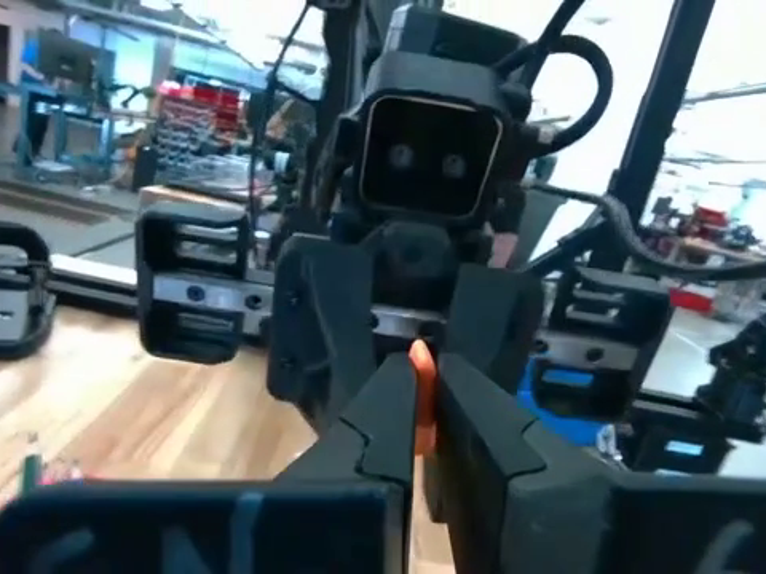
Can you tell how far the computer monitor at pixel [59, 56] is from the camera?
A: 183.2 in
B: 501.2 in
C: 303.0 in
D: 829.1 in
A

